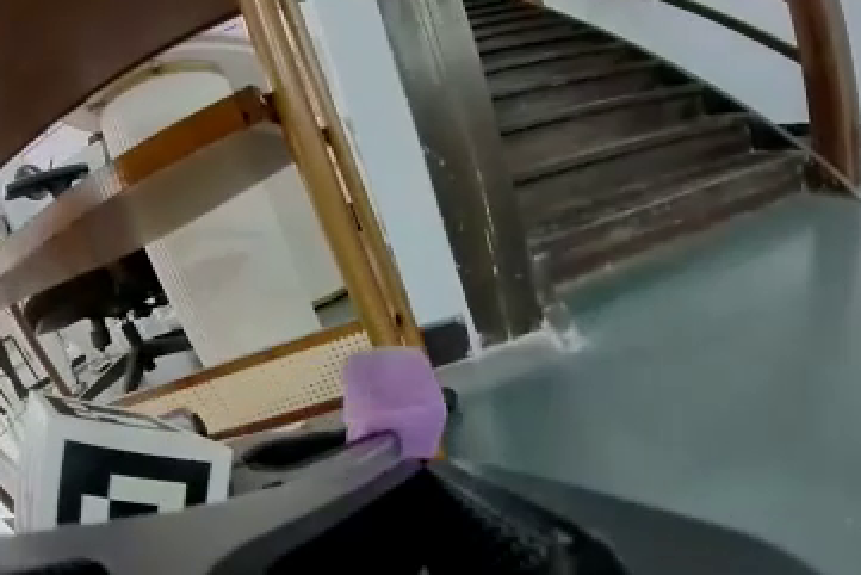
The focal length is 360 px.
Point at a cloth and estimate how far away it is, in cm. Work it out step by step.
Location: (394, 397)
Edge pixels: (344, 403), (444, 403)
Size in pixels = 444 - 344 = 100 px
Real size: about 6.7 cm
Distance = focal length * real size / size in pixels = 360 * 6.7 / 100 = 24.1 cm
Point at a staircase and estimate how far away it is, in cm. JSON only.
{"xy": [664, 158], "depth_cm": 101.7}
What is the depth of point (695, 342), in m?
0.520
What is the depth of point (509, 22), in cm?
189.3
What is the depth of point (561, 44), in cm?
158.4
